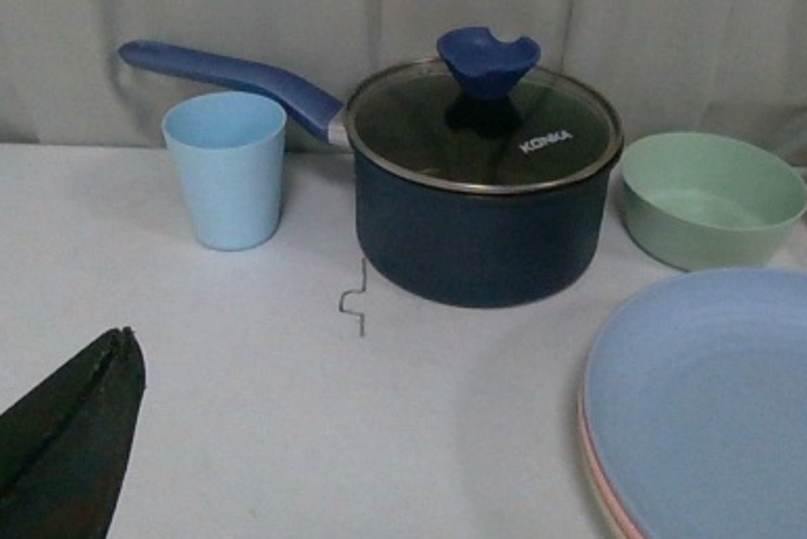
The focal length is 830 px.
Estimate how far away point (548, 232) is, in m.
0.47
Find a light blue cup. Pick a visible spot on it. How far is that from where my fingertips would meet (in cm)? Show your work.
Where the fingertips would meet: pixel (461, 337), depth ≈ 10.2 cm
Light blue cup: pixel (233, 169), depth ≈ 50.3 cm
Forward = object depth − fingertip depth = 50.3 − 10.2 = 40.1 cm
Right of the fingertips ≈ -10.3 cm
Down from the fingertips ≈ -1.7 cm
Straight-line distance = √(forward² + right² + down²) = √(40.1² + (-10.3)² + (-1.7)²) = 41.4 cm
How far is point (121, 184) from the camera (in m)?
0.61
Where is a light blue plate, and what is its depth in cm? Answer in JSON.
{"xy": [701, 383], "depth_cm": 43.5}
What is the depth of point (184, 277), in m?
0.52
